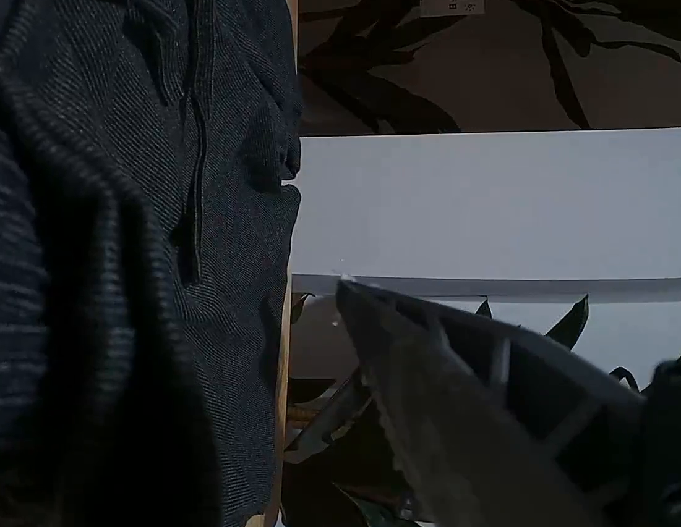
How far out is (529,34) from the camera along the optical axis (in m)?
1.293

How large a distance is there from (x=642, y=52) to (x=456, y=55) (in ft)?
1.336

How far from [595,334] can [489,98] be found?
521mm

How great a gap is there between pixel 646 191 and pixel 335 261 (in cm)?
43.2

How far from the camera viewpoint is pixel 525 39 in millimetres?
1297

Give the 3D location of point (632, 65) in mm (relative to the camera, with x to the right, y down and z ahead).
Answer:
(642, -405, 1349)

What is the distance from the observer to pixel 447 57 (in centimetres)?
132.0

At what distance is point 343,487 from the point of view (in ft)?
3.428

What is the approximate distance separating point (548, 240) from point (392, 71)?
60.9cm

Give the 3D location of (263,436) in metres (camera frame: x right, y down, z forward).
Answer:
(-0.053, 0.126, 0.459)

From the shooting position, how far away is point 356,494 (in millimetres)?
1043

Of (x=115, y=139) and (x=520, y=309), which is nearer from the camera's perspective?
(x=115, y=139)

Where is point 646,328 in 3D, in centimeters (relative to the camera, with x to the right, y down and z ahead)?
(61.9, 13.8, 134.6)

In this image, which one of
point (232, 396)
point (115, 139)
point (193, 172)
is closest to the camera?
point (115, 139)

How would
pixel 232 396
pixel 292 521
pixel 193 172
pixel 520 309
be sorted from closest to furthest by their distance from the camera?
1. pixel 193 172
2. pixel 232 396
3. pixel 292 521
4. pixel 520 309

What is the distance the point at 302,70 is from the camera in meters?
1.279

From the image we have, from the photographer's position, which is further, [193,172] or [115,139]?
[193,172]

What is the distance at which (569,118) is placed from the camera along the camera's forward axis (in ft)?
4.332

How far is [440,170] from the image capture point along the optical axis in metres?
0.901

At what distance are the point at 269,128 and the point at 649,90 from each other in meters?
1.258

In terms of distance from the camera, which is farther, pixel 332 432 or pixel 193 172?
pixel 332 432

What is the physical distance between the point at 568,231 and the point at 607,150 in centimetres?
12.7

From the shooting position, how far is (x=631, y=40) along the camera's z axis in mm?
1303
